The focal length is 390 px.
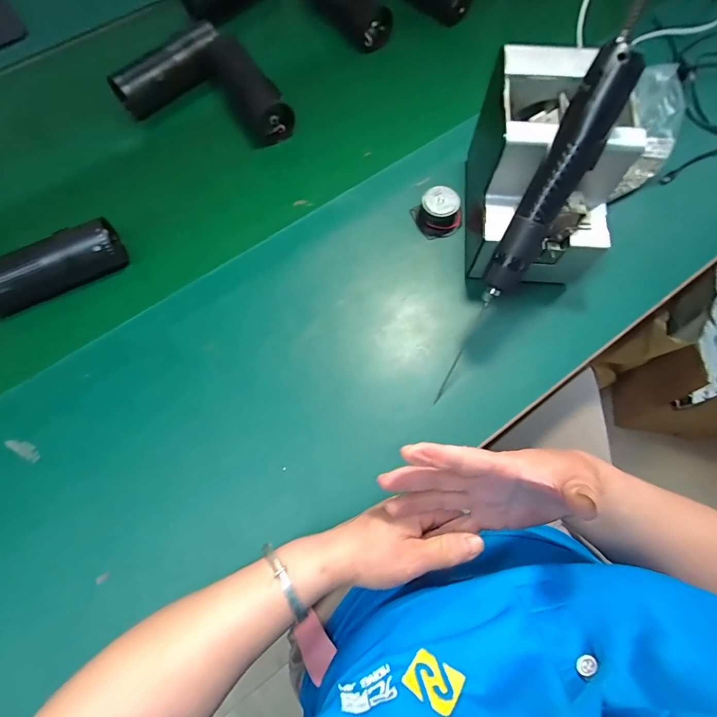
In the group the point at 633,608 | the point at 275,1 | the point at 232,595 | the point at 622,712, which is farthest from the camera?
the point at 275,1

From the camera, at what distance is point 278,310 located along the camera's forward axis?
1.492ft

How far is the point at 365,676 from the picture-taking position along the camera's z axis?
0.211 meters

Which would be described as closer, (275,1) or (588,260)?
(588,260)

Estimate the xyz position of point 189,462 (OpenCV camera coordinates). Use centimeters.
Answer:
(-18.1, 11.1, 42.3)

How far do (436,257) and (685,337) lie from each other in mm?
718

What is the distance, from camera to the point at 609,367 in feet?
3.284

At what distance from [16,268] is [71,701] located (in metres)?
0.420

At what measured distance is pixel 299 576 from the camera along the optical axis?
268mm

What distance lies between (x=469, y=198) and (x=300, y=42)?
485mm

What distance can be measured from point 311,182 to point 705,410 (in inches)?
39.83

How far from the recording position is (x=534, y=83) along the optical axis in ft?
1.288

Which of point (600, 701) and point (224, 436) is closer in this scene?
point (600, 701)

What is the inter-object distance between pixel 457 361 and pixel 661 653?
0.900 feet

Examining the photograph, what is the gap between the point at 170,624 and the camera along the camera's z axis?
0.257 metres

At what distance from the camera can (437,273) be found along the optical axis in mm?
470

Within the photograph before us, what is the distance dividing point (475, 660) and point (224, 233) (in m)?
0.510

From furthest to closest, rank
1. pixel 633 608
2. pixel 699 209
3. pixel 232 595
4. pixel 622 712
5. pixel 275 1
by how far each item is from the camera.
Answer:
pixel 275 1 > pixel 699 209 > pixel 232 595 > pixel 633 608 > pixel 622 712

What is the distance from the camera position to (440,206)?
46.2cm

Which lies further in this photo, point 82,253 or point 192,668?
point 82,253

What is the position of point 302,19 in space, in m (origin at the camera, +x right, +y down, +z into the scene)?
(-0.099, -0.600, 0.698)

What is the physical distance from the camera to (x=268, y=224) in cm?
51.1

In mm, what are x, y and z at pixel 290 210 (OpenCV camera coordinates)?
(-88, -191, 511)
